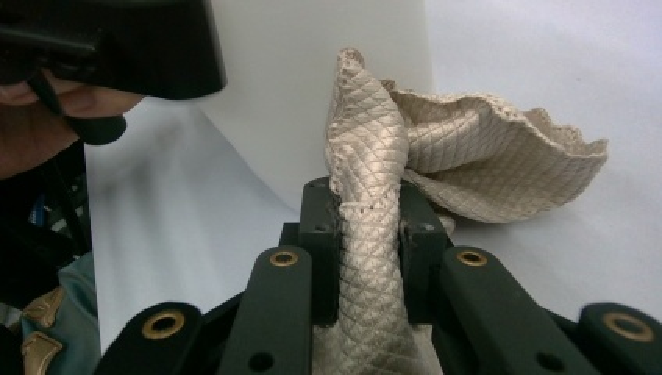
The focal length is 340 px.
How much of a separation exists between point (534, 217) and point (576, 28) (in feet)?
0.368

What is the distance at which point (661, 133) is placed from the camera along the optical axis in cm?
11.9

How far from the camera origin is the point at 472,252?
0.073 m

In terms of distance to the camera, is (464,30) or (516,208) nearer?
(516,208)

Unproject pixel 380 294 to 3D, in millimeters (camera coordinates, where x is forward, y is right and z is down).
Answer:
(76, 11, 24)

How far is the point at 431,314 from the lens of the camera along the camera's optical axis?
78 mm

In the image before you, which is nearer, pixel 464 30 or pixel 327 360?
pixel 327 360

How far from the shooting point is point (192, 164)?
198 mm

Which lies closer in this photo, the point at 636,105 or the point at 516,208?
the point at 516,208

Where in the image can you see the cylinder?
(313, 80)

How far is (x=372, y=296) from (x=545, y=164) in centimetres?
6.0

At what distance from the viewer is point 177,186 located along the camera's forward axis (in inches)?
7.59

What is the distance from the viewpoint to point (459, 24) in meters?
0.185

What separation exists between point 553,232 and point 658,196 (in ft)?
0.109

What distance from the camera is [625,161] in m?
0.118

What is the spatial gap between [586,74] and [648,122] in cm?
3.2

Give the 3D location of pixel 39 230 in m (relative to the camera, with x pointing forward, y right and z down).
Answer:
(1.138, -0.982, 0.147)

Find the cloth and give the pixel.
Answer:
(486,157)

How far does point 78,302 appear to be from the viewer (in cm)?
29.0
